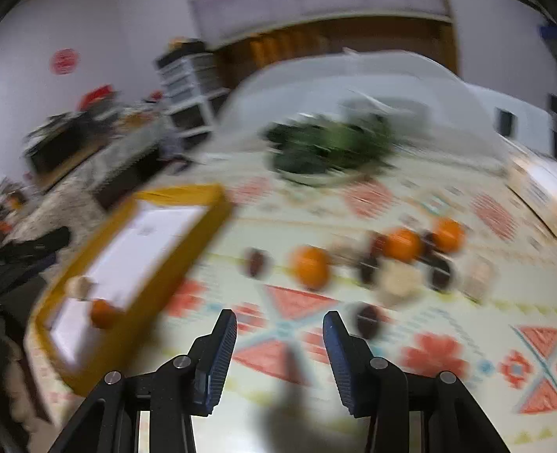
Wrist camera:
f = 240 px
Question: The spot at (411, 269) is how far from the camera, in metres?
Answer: Approximately 0.172 metres.

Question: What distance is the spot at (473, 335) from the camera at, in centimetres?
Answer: Approximately 13.0 centimetres.

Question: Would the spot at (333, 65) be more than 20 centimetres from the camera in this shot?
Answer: Yes.

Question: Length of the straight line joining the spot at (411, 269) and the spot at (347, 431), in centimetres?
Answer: Approximately 13.2 centimetres.

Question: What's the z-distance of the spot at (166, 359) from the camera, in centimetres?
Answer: Approximately 17.8 centimetres.

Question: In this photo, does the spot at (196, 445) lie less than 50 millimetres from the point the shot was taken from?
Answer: No.

